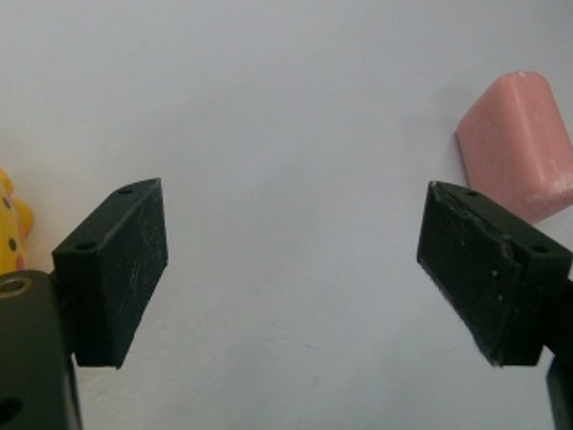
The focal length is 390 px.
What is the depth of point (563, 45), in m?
0.29
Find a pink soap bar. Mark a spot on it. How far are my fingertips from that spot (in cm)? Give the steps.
Where the fingertips would meet: at (285, 198), depth ≈ 10.8 cm
Pink soap bar: at (523, 167), depth ≈ 19.1 cm
Ahead = object depth − fingertip depth = 19.1 − 10.8 = 8.3 cm
Right of the fingertips ≈ 12.1 cm
Down from the fingertips ≈ -1.9 cm
Distance = √(ahead² + right² + down²) = √(8.3² + 12.1² + (-1.9)²) = 14.8 cm
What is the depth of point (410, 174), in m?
0.24
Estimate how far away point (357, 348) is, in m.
0.20
